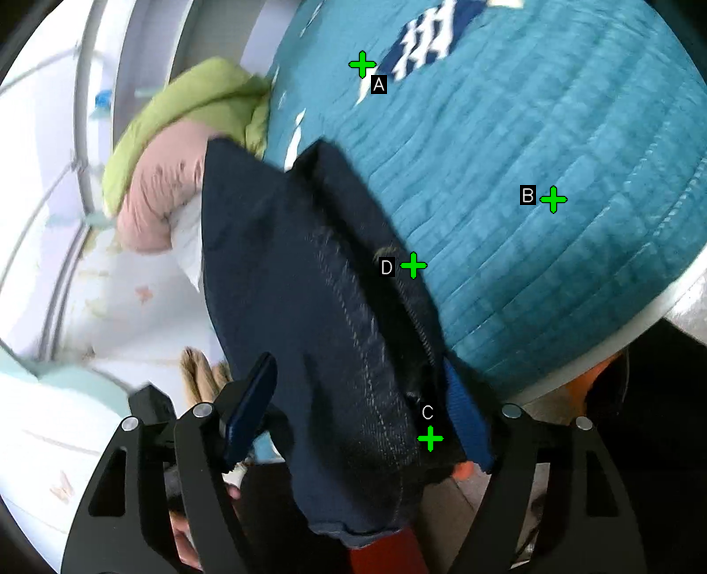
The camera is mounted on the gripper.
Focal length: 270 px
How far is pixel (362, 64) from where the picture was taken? The depth is 7.8 inches.
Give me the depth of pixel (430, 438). I'd say 4.3 inches.
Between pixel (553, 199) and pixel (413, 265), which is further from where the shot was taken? It would be pixel (413, 265).
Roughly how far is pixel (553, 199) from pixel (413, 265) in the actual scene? ~3.2 inches
